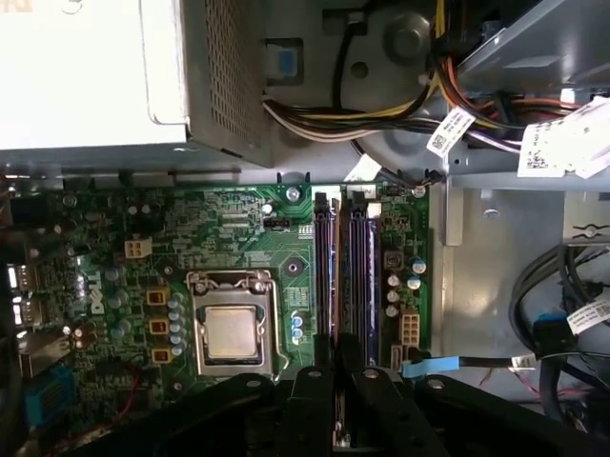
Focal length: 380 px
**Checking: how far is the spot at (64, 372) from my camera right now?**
23.2 cm.

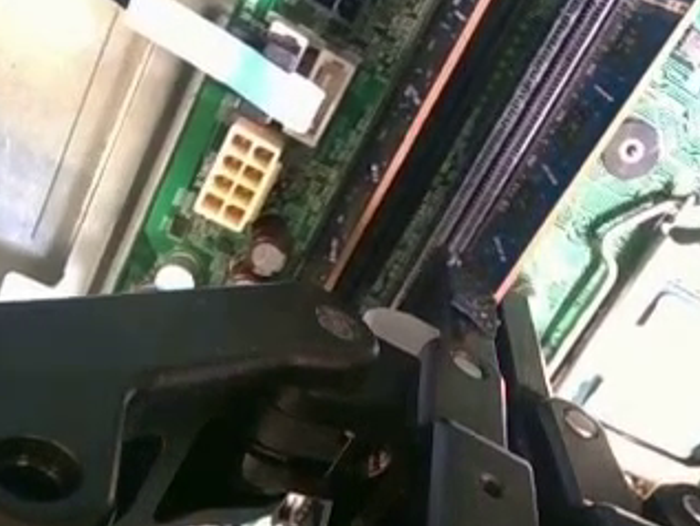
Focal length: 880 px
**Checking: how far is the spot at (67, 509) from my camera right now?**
7.0 cm.

